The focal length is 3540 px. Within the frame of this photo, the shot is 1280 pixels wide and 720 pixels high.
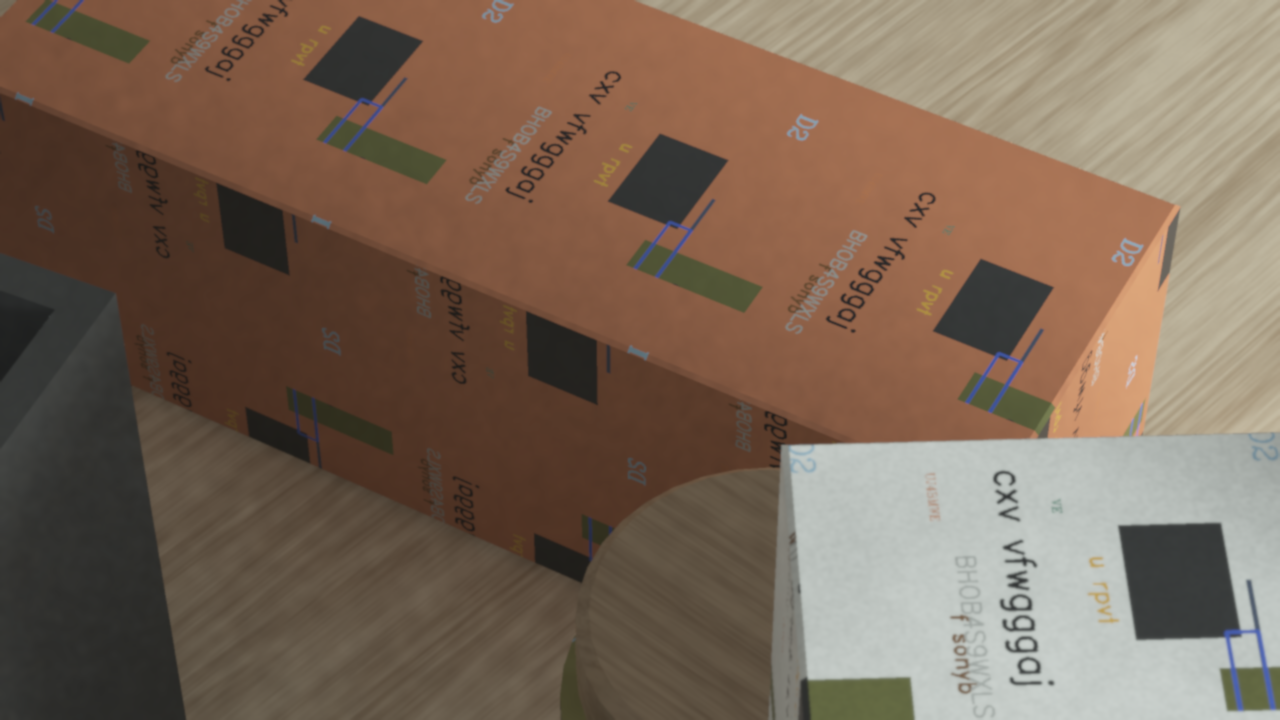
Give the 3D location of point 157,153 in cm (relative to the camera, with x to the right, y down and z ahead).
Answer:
(-8.7, -3.7, 63.6)

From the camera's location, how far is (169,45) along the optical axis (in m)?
0.654

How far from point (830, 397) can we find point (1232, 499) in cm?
19.5

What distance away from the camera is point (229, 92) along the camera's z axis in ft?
2.118

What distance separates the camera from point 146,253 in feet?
2.162

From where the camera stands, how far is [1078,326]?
0.608 meters

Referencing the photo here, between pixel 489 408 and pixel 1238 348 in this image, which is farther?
pixel 1238 348

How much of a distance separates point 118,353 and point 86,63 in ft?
0.570

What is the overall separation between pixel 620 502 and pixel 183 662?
0.285 feet

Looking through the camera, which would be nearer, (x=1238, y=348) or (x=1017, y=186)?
(x=1017, y=186)

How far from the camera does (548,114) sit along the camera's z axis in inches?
25.27

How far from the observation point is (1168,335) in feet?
2.308

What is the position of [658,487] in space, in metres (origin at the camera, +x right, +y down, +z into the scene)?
(0.003, 0.023, 0.628)

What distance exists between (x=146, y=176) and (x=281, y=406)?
0.184 ft

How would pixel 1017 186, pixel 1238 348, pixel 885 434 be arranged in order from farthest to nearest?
pixel 1238 348, pixel 1017 186, pixel 885 434

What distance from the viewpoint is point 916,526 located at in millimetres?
404

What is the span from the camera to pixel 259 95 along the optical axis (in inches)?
25.40

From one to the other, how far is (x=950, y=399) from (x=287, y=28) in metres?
0.149

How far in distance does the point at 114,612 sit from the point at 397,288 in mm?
126

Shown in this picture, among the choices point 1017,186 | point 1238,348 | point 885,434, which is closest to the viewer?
point 885,434

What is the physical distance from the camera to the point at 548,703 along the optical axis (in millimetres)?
644

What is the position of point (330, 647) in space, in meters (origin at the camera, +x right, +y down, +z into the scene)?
(-0.057, 0.053, 0.653)
